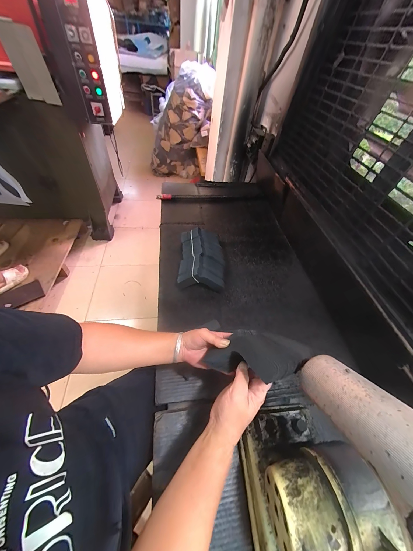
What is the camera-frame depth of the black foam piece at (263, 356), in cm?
33.8
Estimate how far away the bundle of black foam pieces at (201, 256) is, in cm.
72.5
